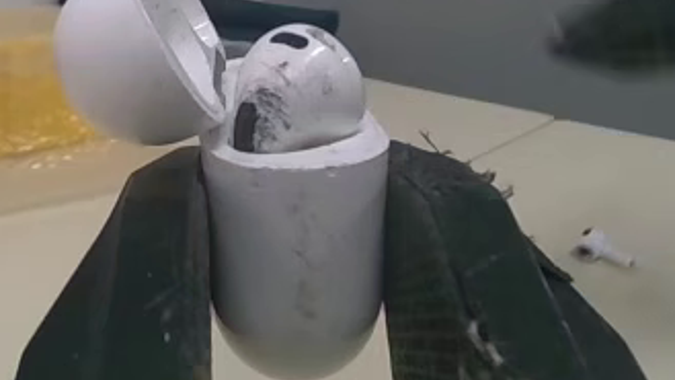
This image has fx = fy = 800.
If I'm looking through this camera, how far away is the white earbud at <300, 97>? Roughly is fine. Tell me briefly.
It's 0.08 metres away.
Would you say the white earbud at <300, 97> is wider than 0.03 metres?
No.
